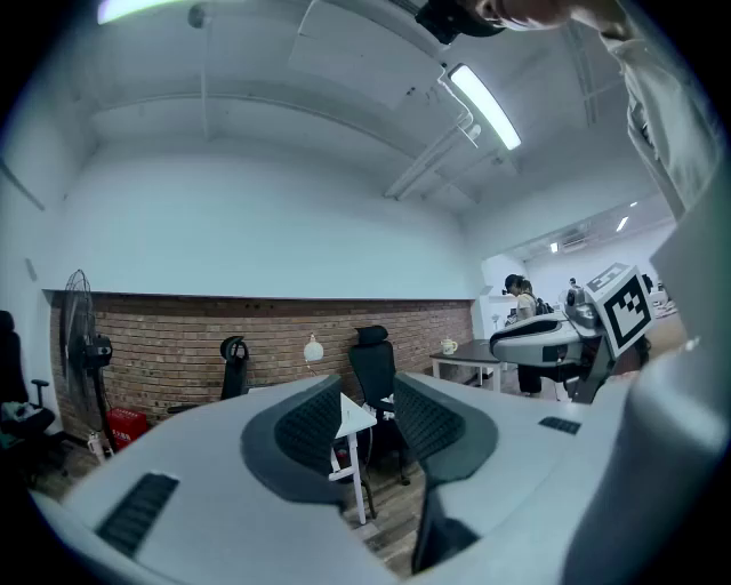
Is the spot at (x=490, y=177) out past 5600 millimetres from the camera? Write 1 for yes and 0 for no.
0
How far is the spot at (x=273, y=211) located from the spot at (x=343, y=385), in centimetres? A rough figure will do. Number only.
164
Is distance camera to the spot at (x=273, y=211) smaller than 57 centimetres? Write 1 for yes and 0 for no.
0
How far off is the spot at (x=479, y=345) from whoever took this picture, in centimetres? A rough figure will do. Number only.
197
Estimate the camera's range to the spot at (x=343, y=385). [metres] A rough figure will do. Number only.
1.41
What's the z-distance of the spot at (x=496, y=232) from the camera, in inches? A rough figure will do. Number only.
104
